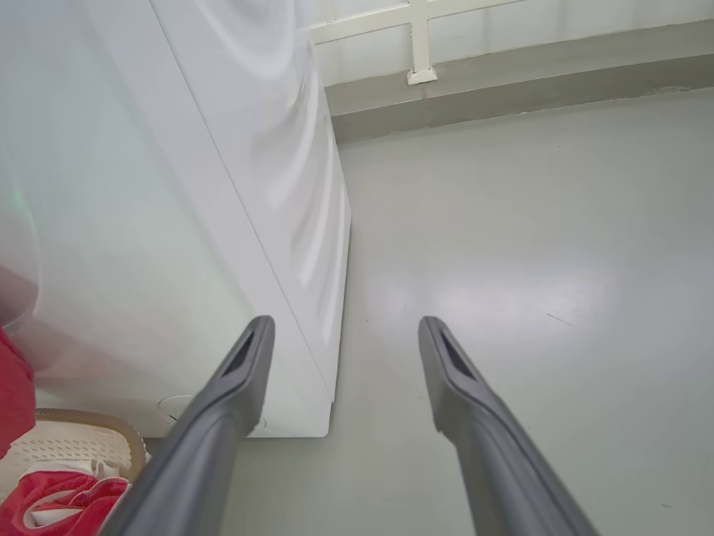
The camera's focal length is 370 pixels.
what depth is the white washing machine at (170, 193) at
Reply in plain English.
The white washing machine at (170, 193) is at a depth of 18.0 cm.

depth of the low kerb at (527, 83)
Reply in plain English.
The distance between the lens and the low kerb at (527, 83) is 92.3 cm.

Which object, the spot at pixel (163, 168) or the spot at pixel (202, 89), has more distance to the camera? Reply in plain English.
Measured from the camera, the farther of the spot at pixel (163, 168) and the spot at pixel (202, 89) is the spot at pixel (202, 89).

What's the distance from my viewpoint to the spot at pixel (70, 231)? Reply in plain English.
From the look of it, the spot at pixel (70, 231) is 19.6 cm from the camera.

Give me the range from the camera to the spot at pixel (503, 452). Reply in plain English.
From where the picture was taken, the spot at pixel (503, 452) is about 6.3 cm away.

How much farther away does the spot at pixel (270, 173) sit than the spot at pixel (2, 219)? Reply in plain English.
With the spot at pixel (2, 219) set to zero depth, the spot at pixel (270, 173) sits at 8.9 cm.

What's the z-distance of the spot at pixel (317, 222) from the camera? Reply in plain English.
The picture puts the spot at pixel (317, 222) at a depth of 44.5 cm.

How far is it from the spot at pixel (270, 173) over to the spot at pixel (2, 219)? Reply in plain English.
The spot at pixel (2, 219) lies at a distance from the spot at pixel (270, 173) of about 18.2 cm.

